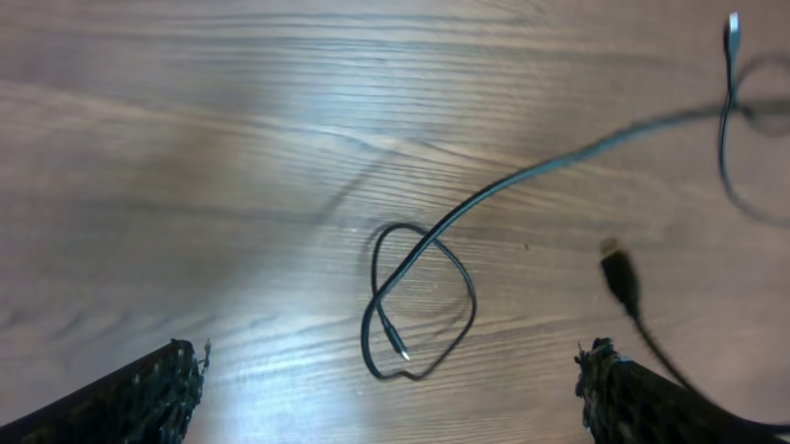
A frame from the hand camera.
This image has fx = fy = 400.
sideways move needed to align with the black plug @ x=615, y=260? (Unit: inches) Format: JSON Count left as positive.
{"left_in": -9.5}

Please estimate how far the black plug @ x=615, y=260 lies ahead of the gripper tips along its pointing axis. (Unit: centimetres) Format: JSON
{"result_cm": 30.7}

